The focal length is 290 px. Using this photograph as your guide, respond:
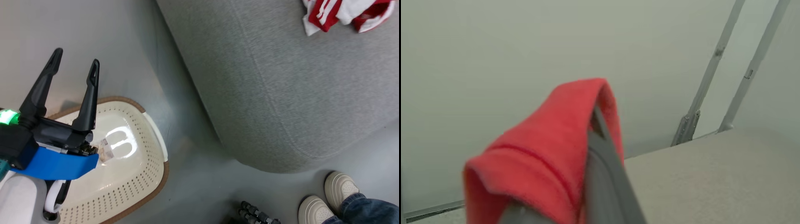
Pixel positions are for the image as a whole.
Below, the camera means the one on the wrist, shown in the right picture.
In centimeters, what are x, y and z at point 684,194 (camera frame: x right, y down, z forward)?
(15.7, 15.2, 56.1)

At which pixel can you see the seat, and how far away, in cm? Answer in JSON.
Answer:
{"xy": [757, 199], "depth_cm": 59.7}

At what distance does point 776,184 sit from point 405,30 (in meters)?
0.793

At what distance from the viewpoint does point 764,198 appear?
23.92 inches

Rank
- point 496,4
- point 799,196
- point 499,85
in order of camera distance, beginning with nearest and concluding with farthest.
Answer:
point 496,4, point 499,85, point 799,196

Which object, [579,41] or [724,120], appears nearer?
[579,41]

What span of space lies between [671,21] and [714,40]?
0.243 meters

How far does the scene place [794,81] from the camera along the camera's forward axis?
90.4cm

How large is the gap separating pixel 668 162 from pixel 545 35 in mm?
373

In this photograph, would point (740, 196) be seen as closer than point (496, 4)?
No

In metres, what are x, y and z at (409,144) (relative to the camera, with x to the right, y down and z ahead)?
(-0.369, 0.066, 0.523)

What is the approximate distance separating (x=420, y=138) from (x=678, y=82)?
0.737m

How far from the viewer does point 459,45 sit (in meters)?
0.476

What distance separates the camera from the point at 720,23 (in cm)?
89.9

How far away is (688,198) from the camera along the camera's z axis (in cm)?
55.0

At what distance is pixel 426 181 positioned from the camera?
587mm

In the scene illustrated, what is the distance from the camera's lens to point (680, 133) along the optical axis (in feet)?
3.559

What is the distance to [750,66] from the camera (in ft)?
3.345
